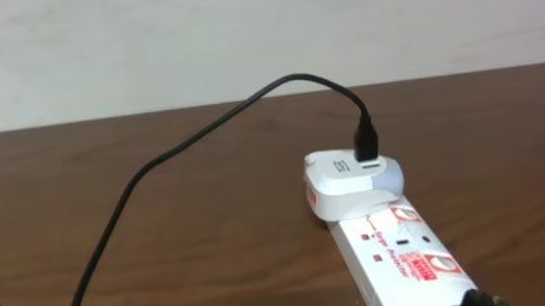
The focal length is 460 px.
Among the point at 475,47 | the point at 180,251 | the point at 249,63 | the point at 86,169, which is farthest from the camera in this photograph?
the point at 475,47

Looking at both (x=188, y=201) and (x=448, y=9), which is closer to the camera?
(x=188, y=201)

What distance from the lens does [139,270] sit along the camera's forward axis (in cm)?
34.1

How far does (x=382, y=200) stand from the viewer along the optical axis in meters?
0.361

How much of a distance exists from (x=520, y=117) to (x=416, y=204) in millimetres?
218

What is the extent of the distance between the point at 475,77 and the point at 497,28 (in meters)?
0.071

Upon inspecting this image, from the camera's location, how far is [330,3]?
589 mm

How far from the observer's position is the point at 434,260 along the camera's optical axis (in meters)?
0.316

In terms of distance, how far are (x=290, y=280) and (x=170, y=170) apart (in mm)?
197

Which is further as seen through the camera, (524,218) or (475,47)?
(475,47)

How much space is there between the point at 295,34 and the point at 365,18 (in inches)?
3.60

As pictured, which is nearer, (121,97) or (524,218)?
(524,218)

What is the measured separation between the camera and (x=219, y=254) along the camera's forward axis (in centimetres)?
35.4

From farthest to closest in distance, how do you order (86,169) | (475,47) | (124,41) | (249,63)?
(475,47)
(249,63)
(124,41)
(86,169)

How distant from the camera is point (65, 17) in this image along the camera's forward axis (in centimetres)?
52.9

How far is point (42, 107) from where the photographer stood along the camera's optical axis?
57.0cm

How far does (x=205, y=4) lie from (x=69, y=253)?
1.120 ft

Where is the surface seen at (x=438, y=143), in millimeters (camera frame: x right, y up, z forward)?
(169, 9, 497)

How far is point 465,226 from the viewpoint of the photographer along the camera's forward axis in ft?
1.249

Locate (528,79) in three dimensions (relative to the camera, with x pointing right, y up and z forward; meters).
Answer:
(0.327, 0.094, 0.637)

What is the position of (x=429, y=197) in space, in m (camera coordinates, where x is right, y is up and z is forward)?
(0.135, -0.039, 0.418)

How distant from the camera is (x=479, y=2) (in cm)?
62.9

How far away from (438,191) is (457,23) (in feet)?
1.010
